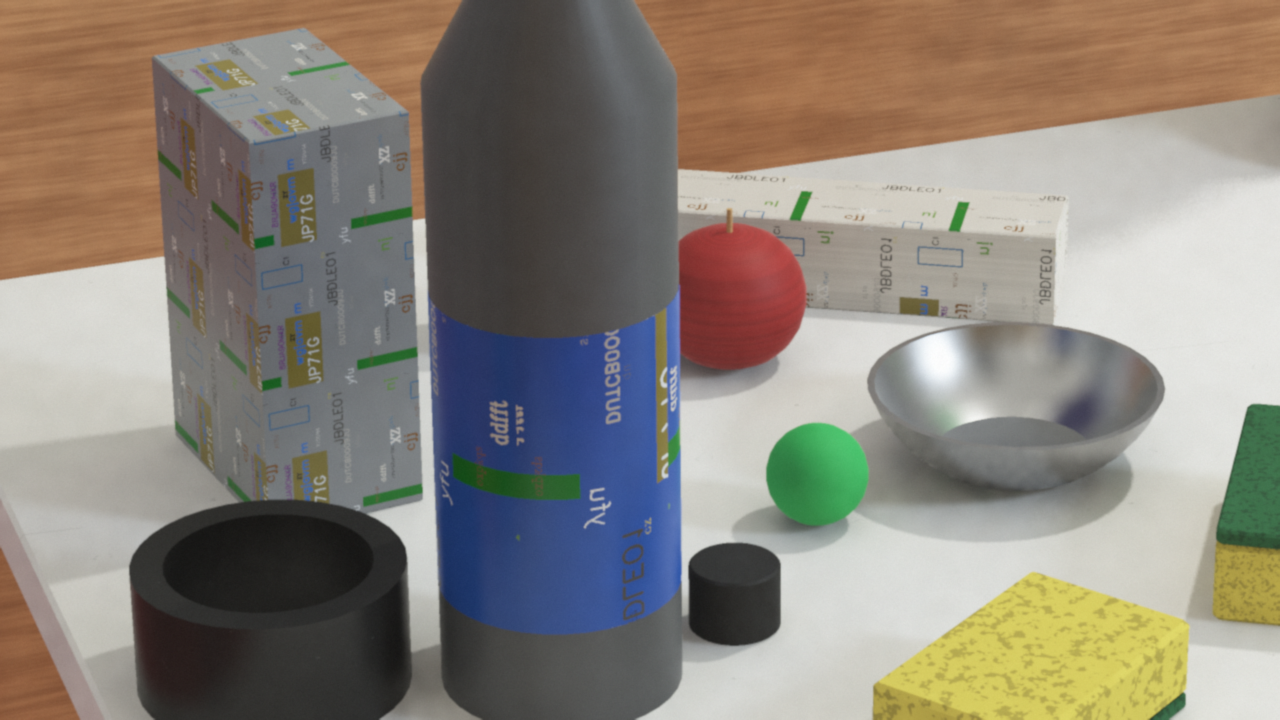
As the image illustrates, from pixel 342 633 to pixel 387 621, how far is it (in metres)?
0.02

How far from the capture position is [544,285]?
4.939 feet

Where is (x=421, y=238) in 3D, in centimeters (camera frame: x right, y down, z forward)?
(-9.7, -5.4, 197.8)

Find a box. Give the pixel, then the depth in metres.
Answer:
(290, 272), 1.678 metres

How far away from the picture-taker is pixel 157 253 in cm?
220.4

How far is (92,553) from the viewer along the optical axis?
5.607 feet

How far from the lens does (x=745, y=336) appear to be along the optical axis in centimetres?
182.0

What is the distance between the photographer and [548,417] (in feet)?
5.01

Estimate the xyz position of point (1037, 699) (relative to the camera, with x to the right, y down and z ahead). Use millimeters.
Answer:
(137, 117, 1526)

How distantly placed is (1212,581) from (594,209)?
323mm

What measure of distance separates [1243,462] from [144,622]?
1.383 feet

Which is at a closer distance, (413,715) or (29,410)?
(413,715)

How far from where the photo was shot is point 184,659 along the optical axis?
1567mm

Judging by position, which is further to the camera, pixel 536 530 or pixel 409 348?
pixel 409 348

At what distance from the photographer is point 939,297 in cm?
189.1

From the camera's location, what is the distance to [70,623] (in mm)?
1658

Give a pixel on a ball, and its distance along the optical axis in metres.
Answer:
(817, 474), 1.698 metres

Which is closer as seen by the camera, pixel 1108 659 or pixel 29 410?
pixel 1108 659

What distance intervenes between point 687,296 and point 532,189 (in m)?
0.34
